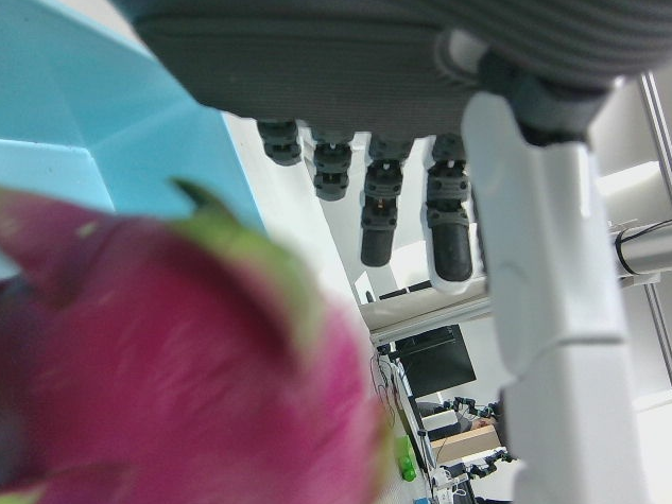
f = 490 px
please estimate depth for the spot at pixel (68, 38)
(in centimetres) 23.8 cm.
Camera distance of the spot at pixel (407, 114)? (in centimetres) 9.4 cm.
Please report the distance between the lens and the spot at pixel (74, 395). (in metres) 0.132 m.
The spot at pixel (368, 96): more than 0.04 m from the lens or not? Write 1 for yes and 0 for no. 1
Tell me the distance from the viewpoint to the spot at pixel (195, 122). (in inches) 14.1 in.
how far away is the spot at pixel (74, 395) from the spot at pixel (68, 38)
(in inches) 7.4 in.
